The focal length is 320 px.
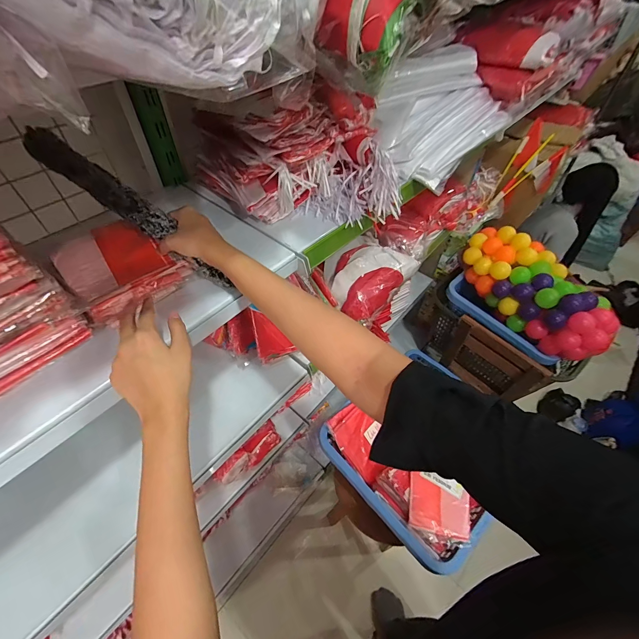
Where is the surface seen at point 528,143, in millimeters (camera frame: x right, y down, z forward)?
(819, -690, 1254)

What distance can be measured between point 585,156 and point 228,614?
307.5 centimetres

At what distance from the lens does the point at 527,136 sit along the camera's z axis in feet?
4.106

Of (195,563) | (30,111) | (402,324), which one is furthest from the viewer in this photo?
(402,324)

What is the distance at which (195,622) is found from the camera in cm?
27.1

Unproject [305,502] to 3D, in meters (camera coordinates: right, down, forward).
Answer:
(-0.057, 0.737, 1.290)

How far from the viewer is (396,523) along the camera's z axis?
715 millimetres

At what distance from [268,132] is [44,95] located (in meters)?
0.422

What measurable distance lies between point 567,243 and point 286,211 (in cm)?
186.7

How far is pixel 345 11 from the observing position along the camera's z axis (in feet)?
0.796

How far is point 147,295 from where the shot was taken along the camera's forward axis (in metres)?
0.407

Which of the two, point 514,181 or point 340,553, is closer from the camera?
point 340,553

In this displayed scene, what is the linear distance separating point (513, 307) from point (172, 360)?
3.391ft

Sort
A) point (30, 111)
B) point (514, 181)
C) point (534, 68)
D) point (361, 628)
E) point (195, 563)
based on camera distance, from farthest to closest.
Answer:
point (514, 181) → point (361, 628) → point (534, 68) → point (30, 111) → point (195, 563)

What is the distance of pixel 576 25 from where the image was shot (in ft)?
3.171

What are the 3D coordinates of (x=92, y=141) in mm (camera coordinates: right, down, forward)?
(-381, -299, 536)

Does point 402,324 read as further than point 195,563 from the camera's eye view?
Yes

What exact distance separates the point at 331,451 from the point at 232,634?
0.820 m

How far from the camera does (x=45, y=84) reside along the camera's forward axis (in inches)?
5.78

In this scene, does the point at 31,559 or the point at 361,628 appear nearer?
the point at 31,559

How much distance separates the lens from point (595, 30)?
1.216m

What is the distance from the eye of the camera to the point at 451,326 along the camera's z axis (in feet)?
4.014

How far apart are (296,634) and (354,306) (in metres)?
1.149
